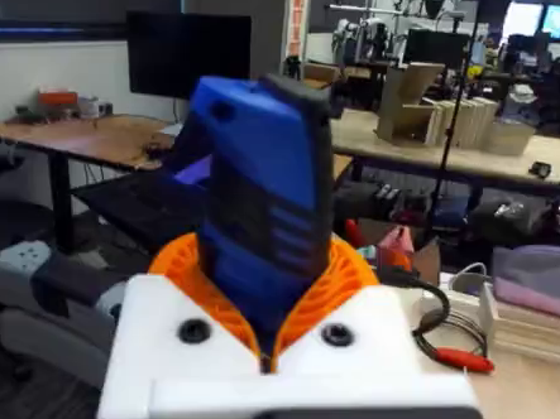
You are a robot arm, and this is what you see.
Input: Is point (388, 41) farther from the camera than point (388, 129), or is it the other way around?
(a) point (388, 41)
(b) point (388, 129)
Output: (a) point (388, 41)
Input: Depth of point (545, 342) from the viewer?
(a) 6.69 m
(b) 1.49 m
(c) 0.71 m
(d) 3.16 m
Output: (c) 0.71 m
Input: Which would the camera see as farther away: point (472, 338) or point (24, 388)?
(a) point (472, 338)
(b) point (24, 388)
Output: (b) point (24, 388)
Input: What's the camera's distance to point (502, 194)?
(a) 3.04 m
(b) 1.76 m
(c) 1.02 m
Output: (a) 3.04 m
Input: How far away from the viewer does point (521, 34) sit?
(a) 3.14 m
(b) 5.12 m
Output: (b) 5.12 m
